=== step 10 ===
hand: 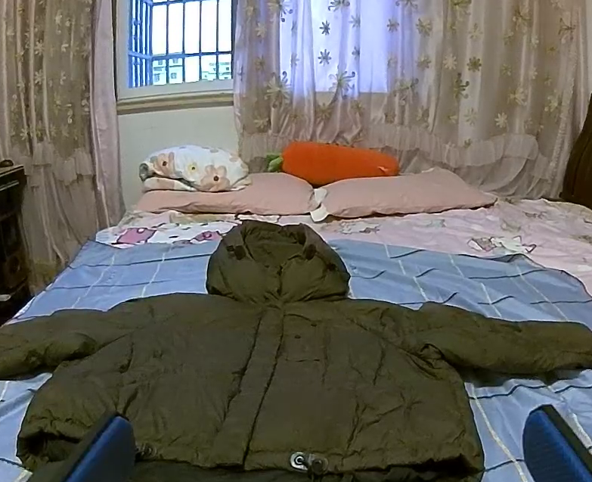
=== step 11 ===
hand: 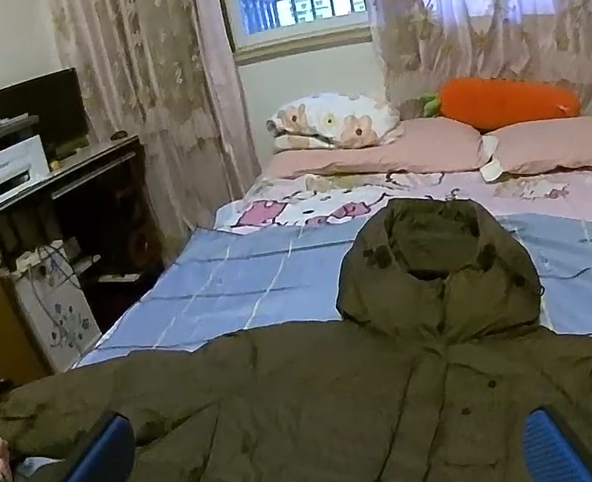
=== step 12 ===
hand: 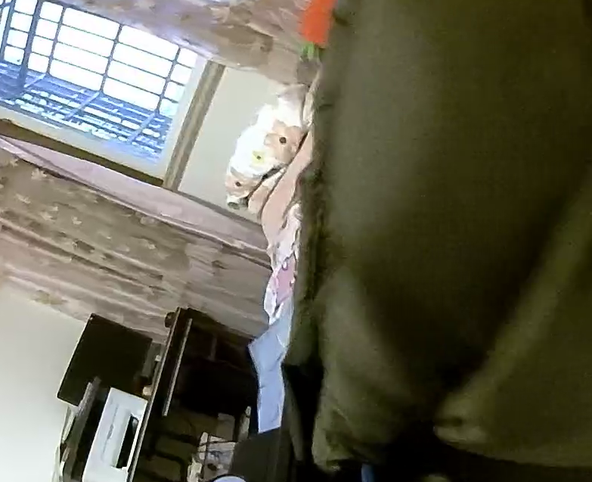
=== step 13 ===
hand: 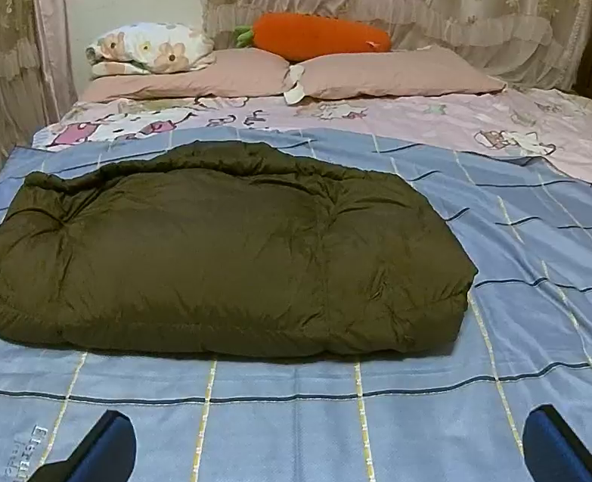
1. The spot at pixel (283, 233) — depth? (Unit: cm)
51.0 cm.
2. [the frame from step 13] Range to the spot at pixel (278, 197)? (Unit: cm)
55.6 cm.
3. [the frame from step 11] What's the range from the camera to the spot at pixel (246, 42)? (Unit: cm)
180.5 cm.
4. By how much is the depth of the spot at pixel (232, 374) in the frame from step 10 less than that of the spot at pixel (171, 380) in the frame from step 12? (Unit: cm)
109.1 cm.
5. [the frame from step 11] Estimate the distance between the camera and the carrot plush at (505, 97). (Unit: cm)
139.2 cm.
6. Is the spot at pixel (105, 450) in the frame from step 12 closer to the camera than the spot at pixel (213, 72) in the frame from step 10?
Yes.
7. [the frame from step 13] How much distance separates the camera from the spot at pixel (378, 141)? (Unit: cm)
99.9 cm.
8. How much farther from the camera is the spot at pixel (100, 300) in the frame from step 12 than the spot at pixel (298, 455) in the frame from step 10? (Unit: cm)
166.2 cm.
